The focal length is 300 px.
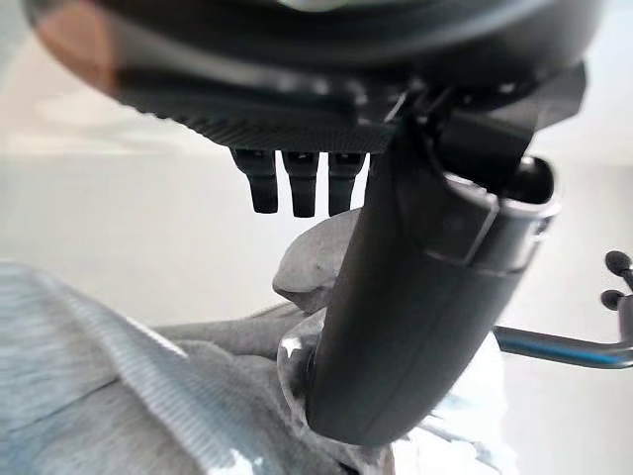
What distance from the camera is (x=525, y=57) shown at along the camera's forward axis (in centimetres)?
4.9

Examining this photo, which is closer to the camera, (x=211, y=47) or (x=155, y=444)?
(x=211, y=47)

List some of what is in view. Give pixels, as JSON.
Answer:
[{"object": "cloth", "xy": [98, 397]}]

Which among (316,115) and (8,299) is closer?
(316,115)

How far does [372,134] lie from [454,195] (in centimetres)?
2.3

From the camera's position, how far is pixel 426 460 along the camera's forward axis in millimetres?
96

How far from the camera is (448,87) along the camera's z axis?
0.05 metres

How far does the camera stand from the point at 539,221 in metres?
0.05

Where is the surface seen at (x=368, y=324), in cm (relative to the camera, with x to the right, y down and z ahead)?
(0.9, 1.7, 6.8)

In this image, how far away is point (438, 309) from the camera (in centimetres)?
6.1

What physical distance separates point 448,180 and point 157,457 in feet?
0.34

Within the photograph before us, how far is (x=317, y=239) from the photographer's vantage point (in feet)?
0.36

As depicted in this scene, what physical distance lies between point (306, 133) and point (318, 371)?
0.06 m

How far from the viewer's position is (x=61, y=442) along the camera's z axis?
0.263 feet

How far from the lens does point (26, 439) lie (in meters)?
0.08

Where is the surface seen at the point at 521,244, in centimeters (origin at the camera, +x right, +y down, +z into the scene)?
(3.4, -0.1, 5.4)

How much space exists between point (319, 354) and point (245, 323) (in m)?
0.06
